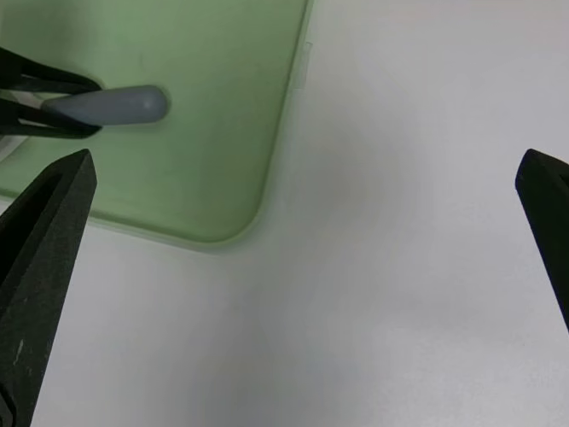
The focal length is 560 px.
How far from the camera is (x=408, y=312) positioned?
1.041 ft

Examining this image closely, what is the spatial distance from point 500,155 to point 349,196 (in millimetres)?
89

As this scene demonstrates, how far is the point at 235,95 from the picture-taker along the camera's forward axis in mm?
349

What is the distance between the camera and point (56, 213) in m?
0.096

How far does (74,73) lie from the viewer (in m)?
0.368

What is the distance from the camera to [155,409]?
330 millimetres

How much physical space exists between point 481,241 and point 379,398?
104 millimetres

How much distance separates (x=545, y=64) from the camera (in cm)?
32.6

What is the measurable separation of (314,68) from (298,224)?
0.323 ft

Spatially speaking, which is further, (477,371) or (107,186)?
(107,186)

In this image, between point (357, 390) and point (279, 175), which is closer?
point (357, 390)

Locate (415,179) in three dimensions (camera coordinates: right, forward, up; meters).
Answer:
(0.076, 0.327, 0.020)

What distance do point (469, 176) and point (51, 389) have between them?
0.931ft

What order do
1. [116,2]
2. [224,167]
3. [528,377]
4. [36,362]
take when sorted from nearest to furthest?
[36,362] < [528,377] < [224,167] < [116,2]

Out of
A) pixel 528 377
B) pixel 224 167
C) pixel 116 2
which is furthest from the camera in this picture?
pixel 116 2

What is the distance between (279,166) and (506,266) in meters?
0.141

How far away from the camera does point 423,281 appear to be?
1.045 feet

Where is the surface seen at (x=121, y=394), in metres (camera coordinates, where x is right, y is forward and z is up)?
(-0.099, 0.334, -0.109)

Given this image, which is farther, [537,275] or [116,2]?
[116,2]

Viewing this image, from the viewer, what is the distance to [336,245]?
32.8 cm

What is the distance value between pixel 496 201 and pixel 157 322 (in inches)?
8.32

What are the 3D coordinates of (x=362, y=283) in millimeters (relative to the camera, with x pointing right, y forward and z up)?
(45, 323, -40)

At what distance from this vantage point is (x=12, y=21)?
0.382m
